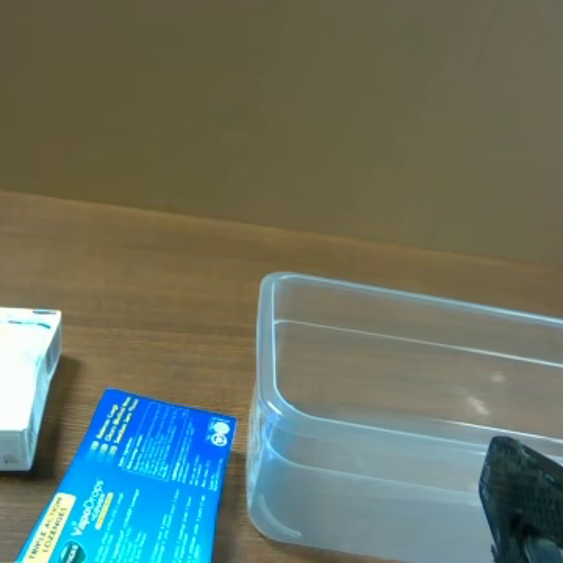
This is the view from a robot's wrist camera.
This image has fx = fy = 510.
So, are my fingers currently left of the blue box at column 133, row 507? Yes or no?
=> No.
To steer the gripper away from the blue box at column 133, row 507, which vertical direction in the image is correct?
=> Up.
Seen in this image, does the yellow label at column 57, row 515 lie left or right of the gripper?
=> Left.
